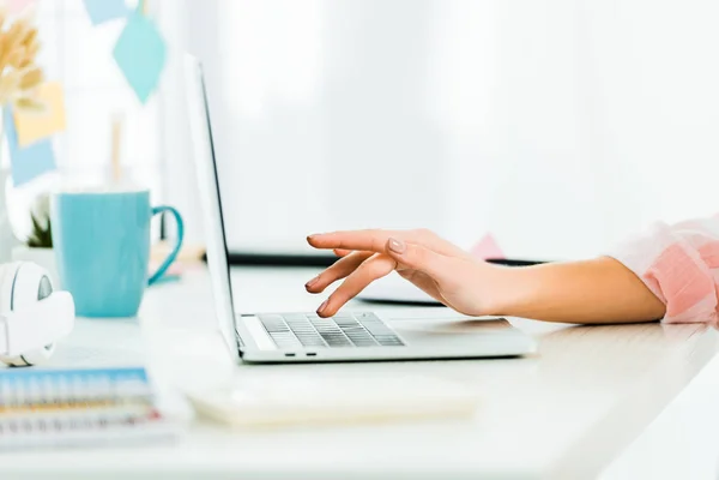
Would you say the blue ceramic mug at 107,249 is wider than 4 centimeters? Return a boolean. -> True
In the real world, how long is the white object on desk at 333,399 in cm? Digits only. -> 16
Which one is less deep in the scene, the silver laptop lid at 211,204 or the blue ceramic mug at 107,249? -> silver laptop lid
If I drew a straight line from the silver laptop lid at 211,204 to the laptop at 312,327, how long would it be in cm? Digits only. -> 17
